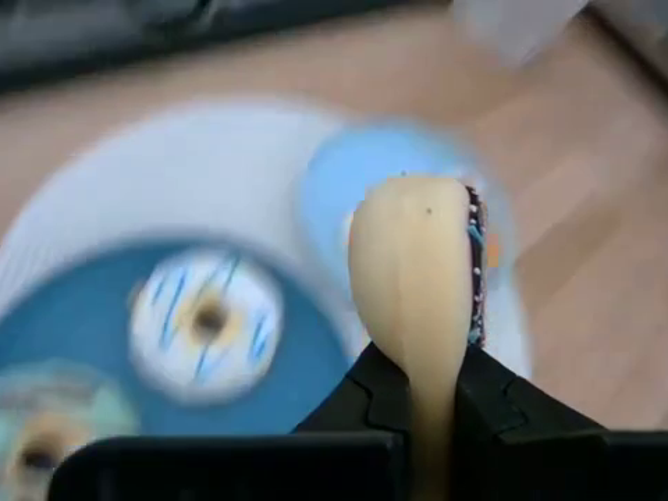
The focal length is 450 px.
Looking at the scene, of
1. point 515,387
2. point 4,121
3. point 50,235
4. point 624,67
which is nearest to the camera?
point 515,387

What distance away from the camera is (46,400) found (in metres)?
0.213

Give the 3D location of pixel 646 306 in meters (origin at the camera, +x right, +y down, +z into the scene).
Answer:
(0.311, 0.056, 0.423)

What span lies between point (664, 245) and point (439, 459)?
0.534 meters

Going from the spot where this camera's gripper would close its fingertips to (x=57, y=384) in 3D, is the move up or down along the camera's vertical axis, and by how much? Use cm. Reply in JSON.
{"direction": "down", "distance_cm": 4.3}

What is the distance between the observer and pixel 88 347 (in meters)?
0.254

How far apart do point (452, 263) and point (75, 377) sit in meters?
0.215

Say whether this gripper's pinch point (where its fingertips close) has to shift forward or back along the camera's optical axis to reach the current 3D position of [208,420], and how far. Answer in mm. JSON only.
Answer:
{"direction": "forward", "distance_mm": 157}

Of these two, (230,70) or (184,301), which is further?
(230,70)

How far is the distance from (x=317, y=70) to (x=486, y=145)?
0.613 feet

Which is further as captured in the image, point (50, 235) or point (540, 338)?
point (540, 338)

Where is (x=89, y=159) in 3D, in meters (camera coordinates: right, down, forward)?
(-0.170, -0.064, 0.328)

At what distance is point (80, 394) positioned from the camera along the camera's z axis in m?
0.222

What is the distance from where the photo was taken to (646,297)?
1.407ft

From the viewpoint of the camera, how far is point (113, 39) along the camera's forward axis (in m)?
0.368

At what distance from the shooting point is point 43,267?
0.285m

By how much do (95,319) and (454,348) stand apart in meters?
0.235

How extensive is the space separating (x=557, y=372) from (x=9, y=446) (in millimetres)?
360

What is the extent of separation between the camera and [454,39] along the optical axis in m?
0.531

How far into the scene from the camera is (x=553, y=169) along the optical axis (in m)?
0.477

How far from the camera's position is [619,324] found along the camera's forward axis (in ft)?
1.320

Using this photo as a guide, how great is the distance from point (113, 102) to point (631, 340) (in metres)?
0.488

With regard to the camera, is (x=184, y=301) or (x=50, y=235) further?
(x=50, y=235)

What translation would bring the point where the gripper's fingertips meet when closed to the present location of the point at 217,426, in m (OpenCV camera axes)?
(-0.085, 0.082, 0.156)

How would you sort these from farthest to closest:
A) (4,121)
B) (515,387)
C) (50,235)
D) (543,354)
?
(543,354) > (4,121) > (50,235) > (515,387)

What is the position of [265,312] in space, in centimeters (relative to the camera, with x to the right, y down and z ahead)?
(-4.2, 3.8, 28.2)

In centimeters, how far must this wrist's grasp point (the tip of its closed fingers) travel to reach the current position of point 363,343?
21.6
